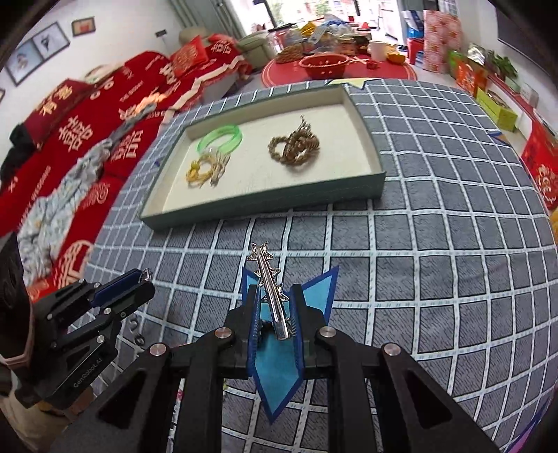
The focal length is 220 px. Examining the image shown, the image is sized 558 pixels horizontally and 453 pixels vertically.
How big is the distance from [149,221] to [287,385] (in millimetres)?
242

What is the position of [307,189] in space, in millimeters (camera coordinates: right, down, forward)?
(30, -43, 183)

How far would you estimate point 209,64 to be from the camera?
132.7 centimetres

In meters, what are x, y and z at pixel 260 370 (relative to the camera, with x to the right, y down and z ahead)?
(-0.010, 0.107, 0.149)

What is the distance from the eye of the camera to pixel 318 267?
177 millimetres

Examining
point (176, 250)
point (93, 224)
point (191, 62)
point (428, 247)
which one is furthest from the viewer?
point (191, 62)

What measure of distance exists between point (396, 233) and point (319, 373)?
0.486ft

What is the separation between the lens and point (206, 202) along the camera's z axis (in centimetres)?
20.5

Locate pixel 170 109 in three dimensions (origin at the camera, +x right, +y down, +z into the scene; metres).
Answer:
(-0.595, -0.750, 0.979)

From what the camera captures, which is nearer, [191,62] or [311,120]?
[311,120]

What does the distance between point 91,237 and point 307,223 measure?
88.4 cm

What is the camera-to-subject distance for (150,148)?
0.431m

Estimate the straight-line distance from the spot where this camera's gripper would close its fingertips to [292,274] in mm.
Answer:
54

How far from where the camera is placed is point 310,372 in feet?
0.199

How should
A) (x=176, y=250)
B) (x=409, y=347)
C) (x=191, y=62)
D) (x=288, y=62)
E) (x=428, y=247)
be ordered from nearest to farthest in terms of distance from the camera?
(x=409, y=347), (x=428, y=247), (x=176, y=250), (x=288, y=62), (x=191, y=62)

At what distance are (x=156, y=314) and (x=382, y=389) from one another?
229mm

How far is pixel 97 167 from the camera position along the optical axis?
773 millimetres

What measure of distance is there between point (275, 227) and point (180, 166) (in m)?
0.228

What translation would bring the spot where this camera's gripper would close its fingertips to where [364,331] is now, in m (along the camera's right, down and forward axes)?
(0.068, 0.034, 0.011)

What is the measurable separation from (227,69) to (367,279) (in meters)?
2.002

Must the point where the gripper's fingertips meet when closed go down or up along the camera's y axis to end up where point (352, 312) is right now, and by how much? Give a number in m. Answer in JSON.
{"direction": "down", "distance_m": 0.020}

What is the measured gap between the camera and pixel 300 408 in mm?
124

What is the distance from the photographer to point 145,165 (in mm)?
394

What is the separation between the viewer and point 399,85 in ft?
0.915

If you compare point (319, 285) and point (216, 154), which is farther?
point (216, 154)

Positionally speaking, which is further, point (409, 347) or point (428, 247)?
point (428, 247)

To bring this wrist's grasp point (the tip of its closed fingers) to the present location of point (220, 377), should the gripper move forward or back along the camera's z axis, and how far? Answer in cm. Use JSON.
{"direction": "back", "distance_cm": 7.3}
